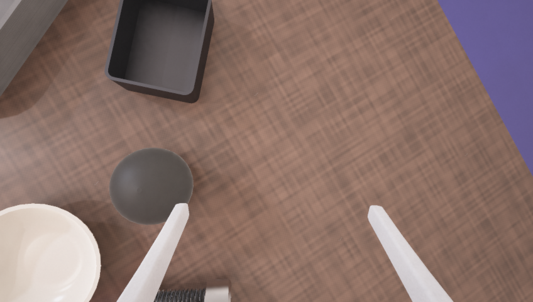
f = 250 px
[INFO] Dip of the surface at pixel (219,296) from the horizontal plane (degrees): 39
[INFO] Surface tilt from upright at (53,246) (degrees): 90
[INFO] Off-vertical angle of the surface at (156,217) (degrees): 41
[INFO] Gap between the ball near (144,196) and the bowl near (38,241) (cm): 2.8
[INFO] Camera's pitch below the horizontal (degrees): 83
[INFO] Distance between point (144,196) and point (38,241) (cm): 11.8
